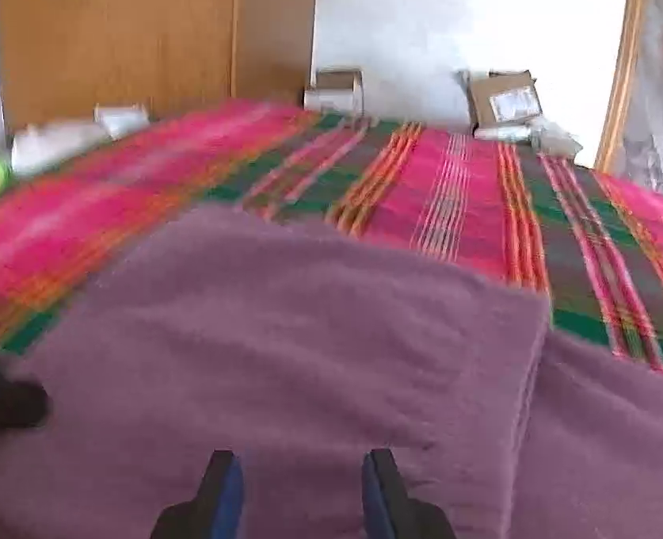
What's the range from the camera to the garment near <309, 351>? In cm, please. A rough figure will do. 18 cm
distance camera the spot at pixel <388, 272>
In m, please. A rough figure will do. 0.22 m
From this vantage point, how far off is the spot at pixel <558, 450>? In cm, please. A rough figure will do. 16 cm
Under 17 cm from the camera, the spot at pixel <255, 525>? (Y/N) Y
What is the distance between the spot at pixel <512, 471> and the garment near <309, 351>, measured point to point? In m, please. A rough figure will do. 0.09 m
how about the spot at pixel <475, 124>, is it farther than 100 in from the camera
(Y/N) N
